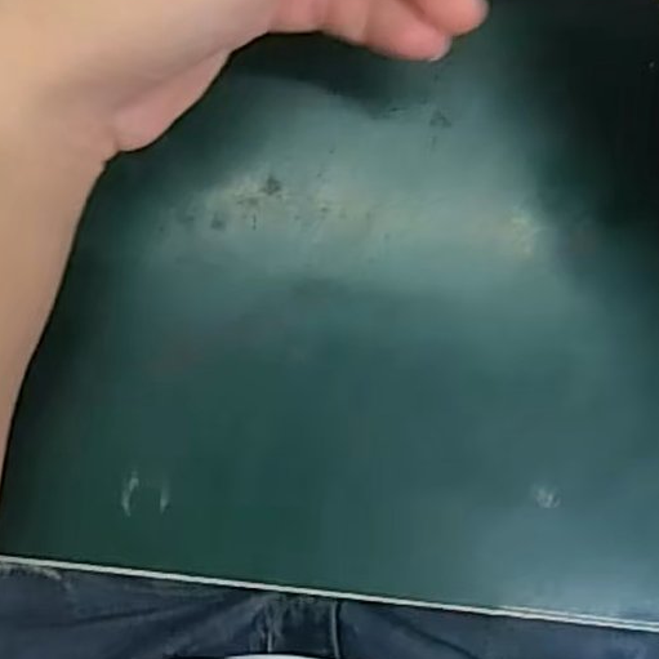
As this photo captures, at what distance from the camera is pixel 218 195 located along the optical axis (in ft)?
0.918

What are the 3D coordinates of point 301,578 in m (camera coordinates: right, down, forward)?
(-0.009, 0.080, 0.283)

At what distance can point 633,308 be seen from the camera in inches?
11.33

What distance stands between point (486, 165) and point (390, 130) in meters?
0.034

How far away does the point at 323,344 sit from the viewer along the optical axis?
0.283 m

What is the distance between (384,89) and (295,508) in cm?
14.1

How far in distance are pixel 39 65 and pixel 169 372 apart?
132 millimetres

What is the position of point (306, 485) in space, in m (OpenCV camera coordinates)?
(-0.008, 0.050, 0.284)

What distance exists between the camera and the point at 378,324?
0.930ft

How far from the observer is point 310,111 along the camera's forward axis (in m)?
0.283

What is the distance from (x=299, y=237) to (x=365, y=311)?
0.032 meters

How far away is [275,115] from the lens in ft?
0.927

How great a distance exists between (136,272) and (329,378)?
0.071m

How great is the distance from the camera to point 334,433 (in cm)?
28.4

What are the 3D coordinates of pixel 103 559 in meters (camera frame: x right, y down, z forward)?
(-0.072, 0.072, 0.278)

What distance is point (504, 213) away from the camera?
28.2cm

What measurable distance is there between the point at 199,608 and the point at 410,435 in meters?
0.221

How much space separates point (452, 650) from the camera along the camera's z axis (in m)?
0.445
